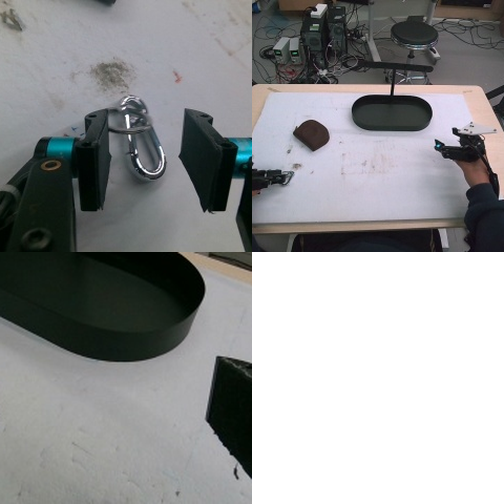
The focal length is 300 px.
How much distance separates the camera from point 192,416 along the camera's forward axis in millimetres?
209

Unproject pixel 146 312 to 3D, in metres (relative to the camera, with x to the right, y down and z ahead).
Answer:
(0.017, -0.058, 0.280)

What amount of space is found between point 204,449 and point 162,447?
0.086 feet

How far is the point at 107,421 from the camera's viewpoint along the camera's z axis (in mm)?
193

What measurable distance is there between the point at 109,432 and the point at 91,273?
186mm

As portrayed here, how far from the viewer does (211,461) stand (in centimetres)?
18.9

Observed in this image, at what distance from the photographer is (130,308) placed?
280 millimetres

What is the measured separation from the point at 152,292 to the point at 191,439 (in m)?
0.161

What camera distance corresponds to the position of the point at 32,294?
26.9cm

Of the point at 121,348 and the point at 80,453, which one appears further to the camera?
the point at 121,348

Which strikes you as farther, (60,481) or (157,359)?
(157,359)

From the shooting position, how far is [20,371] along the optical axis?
0.207 m

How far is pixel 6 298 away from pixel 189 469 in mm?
177

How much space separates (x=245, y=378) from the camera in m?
0.100

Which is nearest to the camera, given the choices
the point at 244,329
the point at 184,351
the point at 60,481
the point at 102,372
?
the point at 60,481

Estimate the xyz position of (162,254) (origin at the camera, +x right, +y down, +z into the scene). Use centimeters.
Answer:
(3.4, -12.0, 30.9)

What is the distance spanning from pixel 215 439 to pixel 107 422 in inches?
2.69

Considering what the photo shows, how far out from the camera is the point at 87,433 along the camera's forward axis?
0.183m

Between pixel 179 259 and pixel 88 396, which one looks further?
pixel 179 259

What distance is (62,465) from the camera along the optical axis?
16.6cm

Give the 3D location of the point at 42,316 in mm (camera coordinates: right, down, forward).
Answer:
(-62, -45, 218)

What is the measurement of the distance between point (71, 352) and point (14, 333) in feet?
0.162

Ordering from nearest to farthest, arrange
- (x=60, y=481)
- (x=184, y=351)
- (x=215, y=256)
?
1. (x=60, y=481)
2. (x=184, y=351)
3. (x=215, y=256)
